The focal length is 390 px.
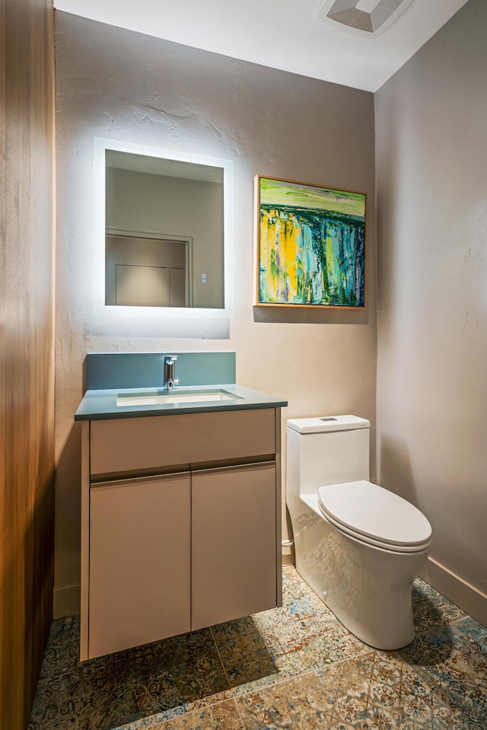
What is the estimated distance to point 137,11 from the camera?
1587 mm

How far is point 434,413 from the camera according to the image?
176 cm

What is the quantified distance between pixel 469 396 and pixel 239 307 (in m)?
1.07

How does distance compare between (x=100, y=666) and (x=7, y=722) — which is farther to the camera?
(x=100, y=666)

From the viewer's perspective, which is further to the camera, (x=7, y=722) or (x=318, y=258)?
(x=318, y=258)

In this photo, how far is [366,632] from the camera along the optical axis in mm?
1419

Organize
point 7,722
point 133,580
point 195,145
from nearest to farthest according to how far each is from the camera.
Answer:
point 7,722 → point 133,580 → point 195,145

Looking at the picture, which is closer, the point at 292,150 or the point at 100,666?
the point at 100,666

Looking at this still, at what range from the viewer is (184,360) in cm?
172

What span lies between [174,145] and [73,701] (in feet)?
6.94

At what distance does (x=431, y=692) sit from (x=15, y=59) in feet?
7.02

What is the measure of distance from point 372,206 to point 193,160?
1.01 meters

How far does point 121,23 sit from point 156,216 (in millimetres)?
809

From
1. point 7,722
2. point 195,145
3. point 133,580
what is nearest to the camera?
point 7,722

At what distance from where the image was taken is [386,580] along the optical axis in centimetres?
135

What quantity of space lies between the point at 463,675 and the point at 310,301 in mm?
1551

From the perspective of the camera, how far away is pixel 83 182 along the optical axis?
160cm

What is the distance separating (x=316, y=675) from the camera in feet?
4.21

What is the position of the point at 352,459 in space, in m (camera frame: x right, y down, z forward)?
(0.53, 0.46, 1.86)

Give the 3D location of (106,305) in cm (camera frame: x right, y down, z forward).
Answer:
(-58, -25, 163)

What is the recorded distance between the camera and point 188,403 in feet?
4.11

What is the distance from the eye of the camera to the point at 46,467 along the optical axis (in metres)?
1.42

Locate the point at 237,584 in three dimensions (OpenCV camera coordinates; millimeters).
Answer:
(-19, 728, 1281)
